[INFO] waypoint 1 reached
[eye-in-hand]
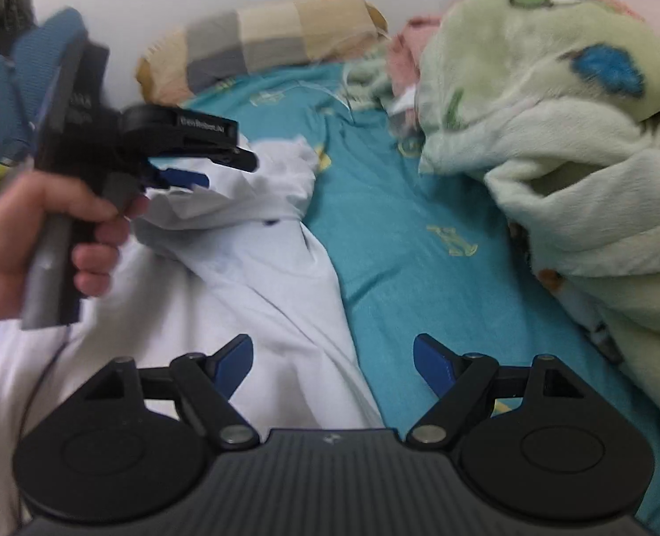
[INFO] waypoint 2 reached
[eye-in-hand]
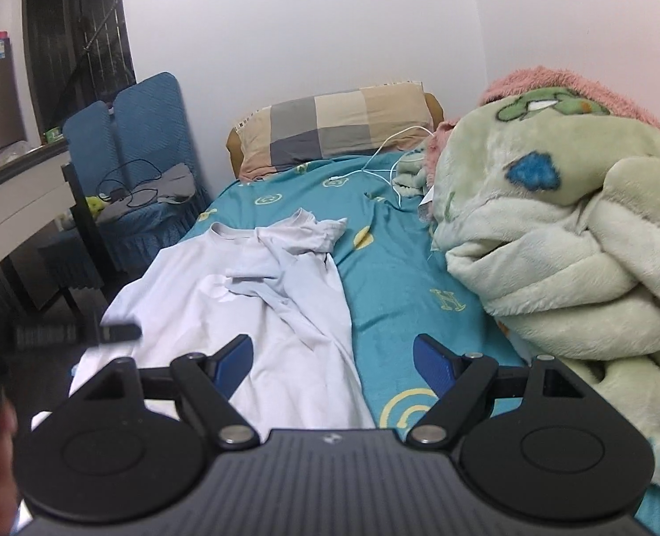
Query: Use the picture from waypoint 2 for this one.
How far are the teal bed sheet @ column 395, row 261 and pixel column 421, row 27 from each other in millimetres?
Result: That's roughly 1134 mm.
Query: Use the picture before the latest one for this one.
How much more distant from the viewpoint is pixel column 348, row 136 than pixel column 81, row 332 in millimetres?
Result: About 248 mm.
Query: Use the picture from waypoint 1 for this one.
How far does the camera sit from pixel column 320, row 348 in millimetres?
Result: Around 187 mm.
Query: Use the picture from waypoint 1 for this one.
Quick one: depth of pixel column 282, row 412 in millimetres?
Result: About 175 mm.
